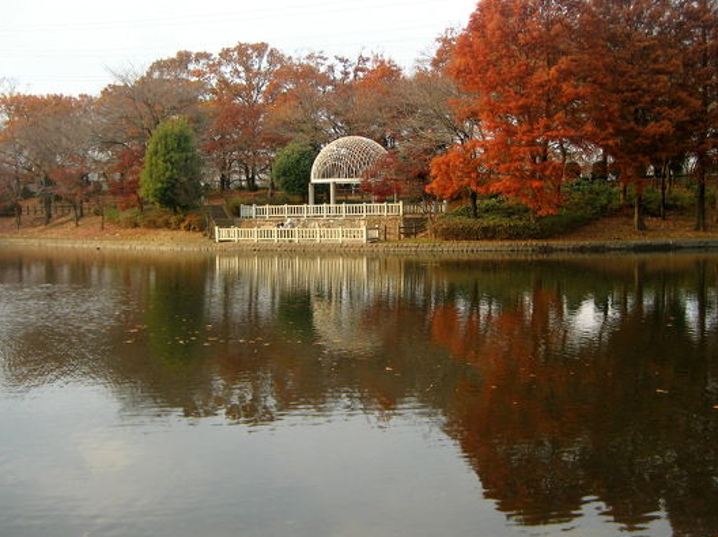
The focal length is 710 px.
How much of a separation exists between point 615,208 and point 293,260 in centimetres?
1597

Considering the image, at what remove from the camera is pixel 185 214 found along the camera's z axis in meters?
41.4

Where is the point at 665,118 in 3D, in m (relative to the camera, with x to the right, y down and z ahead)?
(12.98, -6.33, 29.48)

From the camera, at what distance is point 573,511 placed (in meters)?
5.40

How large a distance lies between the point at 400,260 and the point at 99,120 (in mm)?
25708

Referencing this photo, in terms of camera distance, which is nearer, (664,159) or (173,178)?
(664,159)

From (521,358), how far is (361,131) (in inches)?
1354

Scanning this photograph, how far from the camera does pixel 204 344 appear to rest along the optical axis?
11972mm

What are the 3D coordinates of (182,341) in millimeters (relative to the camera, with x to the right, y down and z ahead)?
(-3015, 1256, 12265)

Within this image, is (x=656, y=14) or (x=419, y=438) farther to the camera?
(x=656, y=14)

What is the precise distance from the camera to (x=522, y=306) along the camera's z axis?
15.3 meters

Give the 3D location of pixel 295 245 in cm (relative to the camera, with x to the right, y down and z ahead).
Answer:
(-292, -108, 3289)

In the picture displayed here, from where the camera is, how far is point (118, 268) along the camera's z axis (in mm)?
26810

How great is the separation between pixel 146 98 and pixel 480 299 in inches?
1286

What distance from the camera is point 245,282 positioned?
21294 millimetres

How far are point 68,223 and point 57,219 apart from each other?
9.47 feet

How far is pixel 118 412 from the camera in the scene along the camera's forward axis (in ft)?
27.4

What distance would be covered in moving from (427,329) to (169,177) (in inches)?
1191

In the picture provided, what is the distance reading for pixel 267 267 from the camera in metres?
26.2

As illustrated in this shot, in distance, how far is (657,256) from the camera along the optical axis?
26230 millimetres

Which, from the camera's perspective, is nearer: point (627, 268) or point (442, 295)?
point (442, 295)

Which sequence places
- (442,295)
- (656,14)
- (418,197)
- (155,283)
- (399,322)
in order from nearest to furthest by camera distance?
(399,322), (442,295), (155,283), (656,14), (418,197)

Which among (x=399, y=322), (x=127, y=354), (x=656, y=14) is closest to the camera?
(x=127, y=354)
